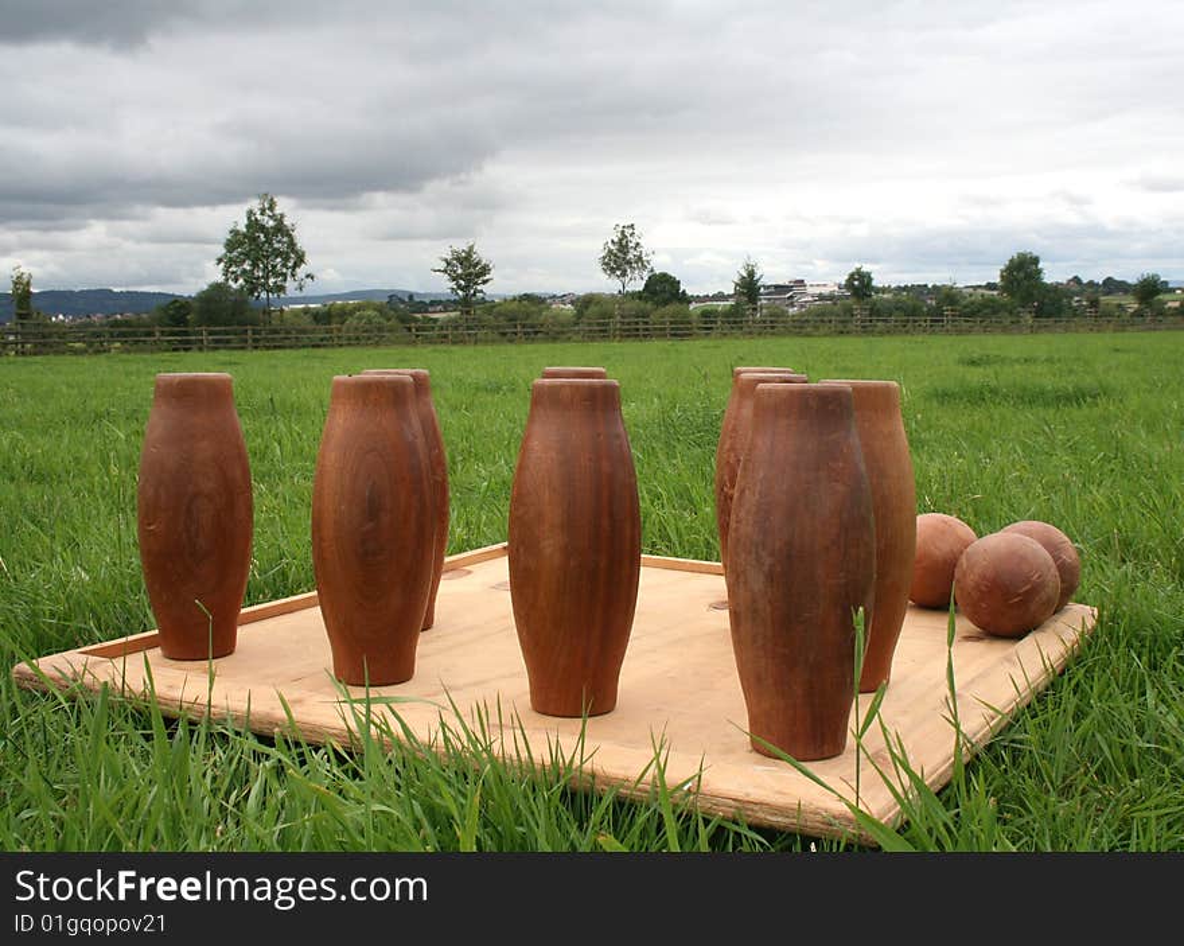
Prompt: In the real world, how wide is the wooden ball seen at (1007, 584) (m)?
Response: Around 0.10 metres.

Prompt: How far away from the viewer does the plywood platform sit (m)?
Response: Around 1.42 metres.

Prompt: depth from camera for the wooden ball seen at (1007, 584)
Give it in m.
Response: Around 1.64 metres.

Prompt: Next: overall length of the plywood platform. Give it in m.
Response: Around 0.88 metres.

